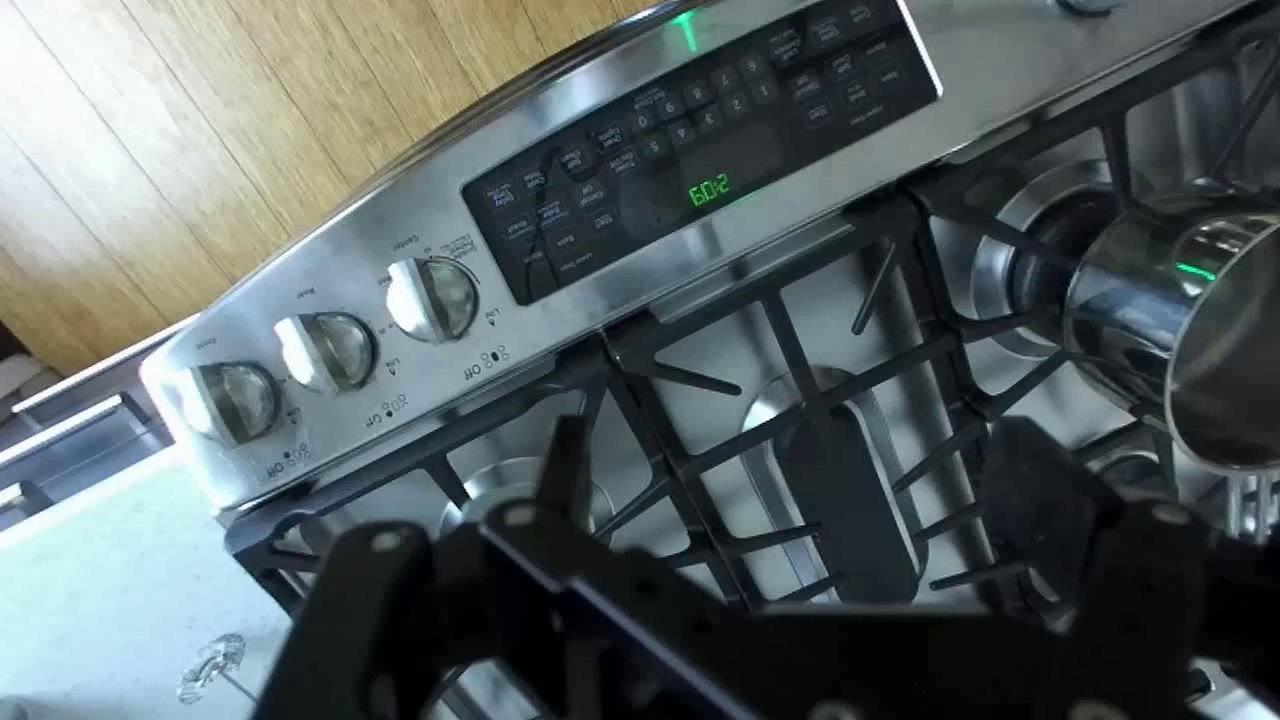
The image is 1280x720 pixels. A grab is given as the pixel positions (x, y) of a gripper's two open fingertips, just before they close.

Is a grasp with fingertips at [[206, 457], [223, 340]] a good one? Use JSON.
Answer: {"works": true}

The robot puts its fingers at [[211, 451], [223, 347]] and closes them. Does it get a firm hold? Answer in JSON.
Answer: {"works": true}

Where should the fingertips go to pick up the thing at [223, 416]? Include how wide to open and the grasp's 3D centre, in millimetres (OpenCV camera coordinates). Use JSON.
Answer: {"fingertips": [[215, 454], [224, 346]], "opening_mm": 69, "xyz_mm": [-260, 24, 449]}

